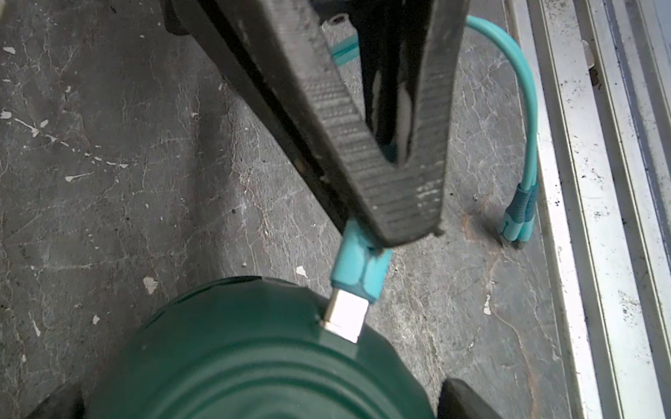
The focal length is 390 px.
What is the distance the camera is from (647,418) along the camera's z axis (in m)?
0.21

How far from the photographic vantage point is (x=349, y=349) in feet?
0.26

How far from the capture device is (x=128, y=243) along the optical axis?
0.17 m

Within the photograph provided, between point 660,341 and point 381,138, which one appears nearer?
point 381,138

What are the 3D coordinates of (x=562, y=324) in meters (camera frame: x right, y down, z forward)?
(0.105, 0.051, 0.217)

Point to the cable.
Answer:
(531,112)

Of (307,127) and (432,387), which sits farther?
(432,387)

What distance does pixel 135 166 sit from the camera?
0.18 meters

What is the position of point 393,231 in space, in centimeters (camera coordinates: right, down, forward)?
(1.0, 0.4, 7.7)

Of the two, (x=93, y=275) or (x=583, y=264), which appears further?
(x=583, y=264)

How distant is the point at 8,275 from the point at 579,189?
0.948ft

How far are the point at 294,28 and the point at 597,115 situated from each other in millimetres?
240

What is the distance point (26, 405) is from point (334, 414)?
158 millimetres

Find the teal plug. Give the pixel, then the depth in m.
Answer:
(361, 271), 0.080 m

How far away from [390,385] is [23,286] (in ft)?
0.56

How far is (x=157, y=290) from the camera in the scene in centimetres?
17.3

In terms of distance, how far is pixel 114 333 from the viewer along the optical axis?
16.4 cm

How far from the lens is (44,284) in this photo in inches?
6.33

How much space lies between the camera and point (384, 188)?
0.248ft
